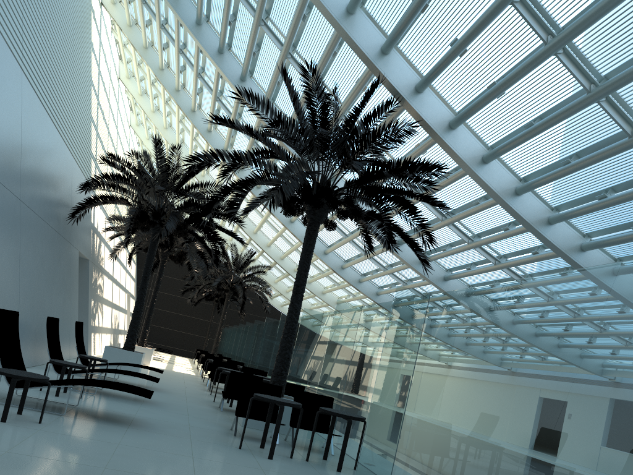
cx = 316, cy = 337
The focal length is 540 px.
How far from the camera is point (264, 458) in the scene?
7070mm

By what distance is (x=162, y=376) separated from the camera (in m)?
16.7

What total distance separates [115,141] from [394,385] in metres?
23.0

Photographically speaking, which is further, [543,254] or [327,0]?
[543,254]

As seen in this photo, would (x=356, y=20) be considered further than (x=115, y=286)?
No

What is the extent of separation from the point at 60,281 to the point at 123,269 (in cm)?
1643

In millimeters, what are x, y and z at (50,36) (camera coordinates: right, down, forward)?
(-6254, -7071, 12666)

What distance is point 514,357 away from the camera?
17.3ft

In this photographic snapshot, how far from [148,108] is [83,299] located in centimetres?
1303

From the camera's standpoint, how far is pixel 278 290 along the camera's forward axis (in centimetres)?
3444

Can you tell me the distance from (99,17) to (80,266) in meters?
9.59

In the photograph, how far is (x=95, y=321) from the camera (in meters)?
20.0

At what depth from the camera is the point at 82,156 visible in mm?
16953

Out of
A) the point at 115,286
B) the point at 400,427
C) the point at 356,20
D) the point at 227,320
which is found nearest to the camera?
the point at 400,427

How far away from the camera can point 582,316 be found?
4.49 meters

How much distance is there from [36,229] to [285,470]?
337 inches

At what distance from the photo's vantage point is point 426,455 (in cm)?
647

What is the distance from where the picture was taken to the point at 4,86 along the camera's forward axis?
31.0 feet

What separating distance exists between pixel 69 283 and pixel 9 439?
11.1m

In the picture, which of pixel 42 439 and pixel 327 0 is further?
pixel 327 0

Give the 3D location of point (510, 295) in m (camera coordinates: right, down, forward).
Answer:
(2.00, -0.44, 5.58)

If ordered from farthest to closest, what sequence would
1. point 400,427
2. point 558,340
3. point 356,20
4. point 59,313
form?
1. point 59,313
2. point 356,20
3. point 400,427
4. point 558,340

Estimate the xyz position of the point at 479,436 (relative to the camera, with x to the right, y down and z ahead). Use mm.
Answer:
(1667, 1014, 5517)
